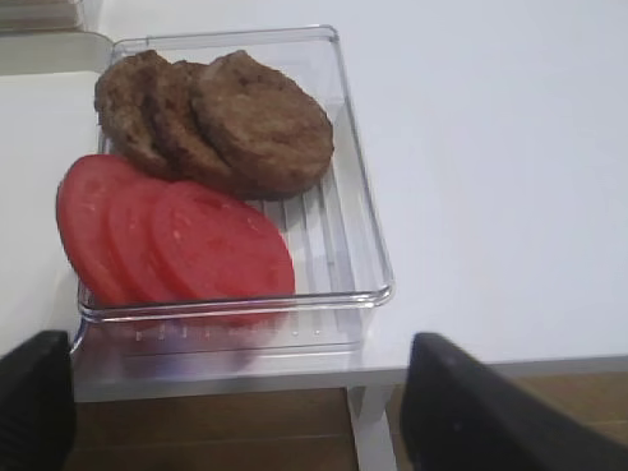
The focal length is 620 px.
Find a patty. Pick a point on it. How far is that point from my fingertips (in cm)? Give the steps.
Where the fingertips would meet: pixel (238, 377), depth ≈ 12.2 cm
Patty: pixel (272, 134), depth ≈ 32.2 cm
Ahead = object depth - fingertip depth = 32.2 - 12.2 = 20.0 cm
Right of the fingertips ≈ 1.7 cm
Down from the fingertips ≈ -8.5 cm
Straight-line distance = √(ahead² + right² + down²) = √(20.0² + 1.7² + (-8.5)²) = 21.8 cm
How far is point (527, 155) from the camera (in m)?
0.371
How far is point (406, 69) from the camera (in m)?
0.423
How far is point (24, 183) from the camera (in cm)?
37.7
